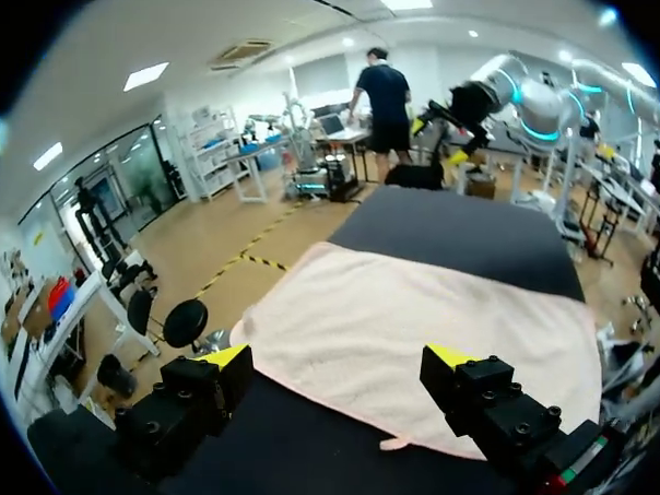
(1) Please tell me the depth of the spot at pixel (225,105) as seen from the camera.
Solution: 118.1 in
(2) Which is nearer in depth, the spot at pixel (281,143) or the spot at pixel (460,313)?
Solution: the spot at pixel (460,313)
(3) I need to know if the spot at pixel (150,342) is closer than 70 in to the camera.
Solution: yes
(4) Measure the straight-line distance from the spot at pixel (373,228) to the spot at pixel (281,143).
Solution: 99.4 in
